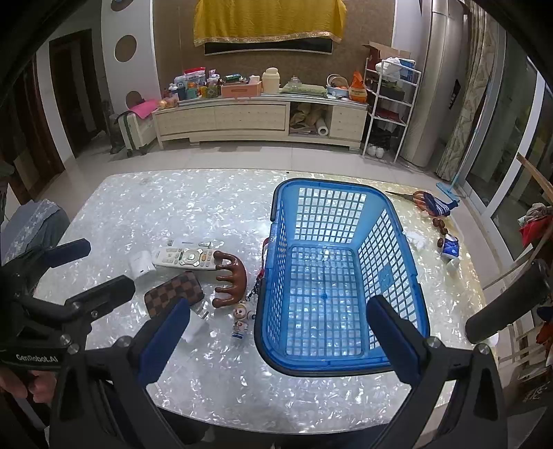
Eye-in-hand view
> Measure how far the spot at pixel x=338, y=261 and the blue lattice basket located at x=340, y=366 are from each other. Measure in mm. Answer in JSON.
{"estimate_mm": 248}
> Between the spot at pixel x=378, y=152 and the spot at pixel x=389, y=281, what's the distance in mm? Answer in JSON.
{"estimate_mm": 1651}
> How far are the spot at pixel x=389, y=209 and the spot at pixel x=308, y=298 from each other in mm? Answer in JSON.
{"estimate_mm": 195}
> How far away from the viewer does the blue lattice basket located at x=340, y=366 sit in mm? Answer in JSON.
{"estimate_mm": 157}
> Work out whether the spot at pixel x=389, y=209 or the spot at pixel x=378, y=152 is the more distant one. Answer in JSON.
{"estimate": "spot at pixel x=378, y=152"}
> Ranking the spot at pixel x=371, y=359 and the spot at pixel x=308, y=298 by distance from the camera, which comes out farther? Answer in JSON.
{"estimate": "spot at pixel x=308, y=298"}
